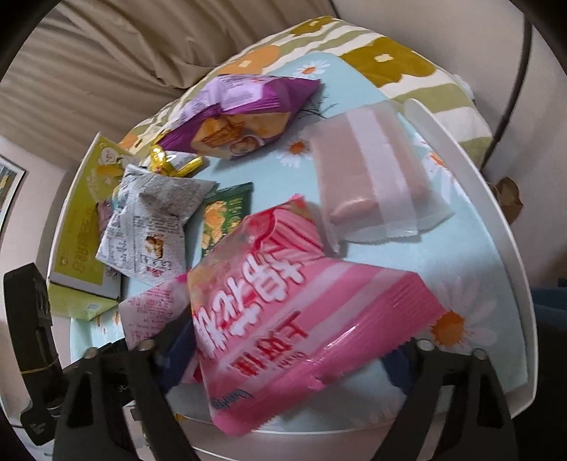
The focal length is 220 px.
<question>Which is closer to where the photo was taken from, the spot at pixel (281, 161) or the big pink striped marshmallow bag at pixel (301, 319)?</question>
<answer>The big pink striped marshmallow bag at pixel (301, 319) is closest.</answer>
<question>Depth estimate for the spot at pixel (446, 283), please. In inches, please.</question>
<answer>Somewhere near 3.6 inches.</answer>
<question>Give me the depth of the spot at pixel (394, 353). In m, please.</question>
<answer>Maybe 0.072 metres.</answer>
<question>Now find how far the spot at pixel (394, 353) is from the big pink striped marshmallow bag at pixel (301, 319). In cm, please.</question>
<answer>They're about 4.3 centimetres apart.</answer>
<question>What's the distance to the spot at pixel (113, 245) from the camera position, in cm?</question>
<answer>Around 16.7 centimetres.</answer>
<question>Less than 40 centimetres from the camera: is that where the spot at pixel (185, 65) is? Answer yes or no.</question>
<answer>No</answer>
